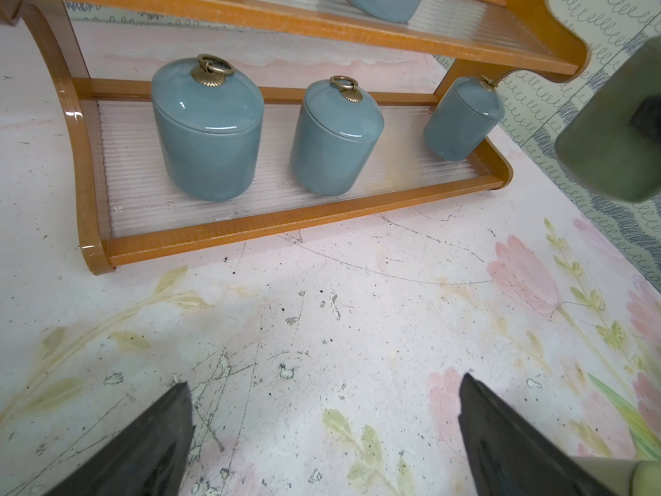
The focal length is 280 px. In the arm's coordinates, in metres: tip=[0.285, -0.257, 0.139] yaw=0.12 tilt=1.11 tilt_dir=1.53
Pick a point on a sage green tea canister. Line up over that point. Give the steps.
Sage green tea canister: at (208, 102)
Where the gripper would land: (274, 426)
Error right in the image ~ -0.077 m
Error up in the image ~ 0.162 m
Image right, in the arm's axes = (cos(yaw), sin(yaw)) = (cos(0.12), sin(0.12)) = (0.993, 0.120)
Image up, in the arm's axes = (-sin(yaw), cos(yaw)) = (-0.120, 0.993)
Move = error right * image right + error up * image up = -0.077 * (0.993, 0.120) + 0.162 * (-0.120, 0.993) = (-0.096, 0.152) m
Target = tip + move = (0.285, -0.257) + (-0.096, 0.152) = (0.189, -0.105) m
Length of the move = sqrt((-0.096)**2 + 0.152**2) = 0.180 m
Already lined up (within 0.02 m)? 0.180 >= 0.02, so no
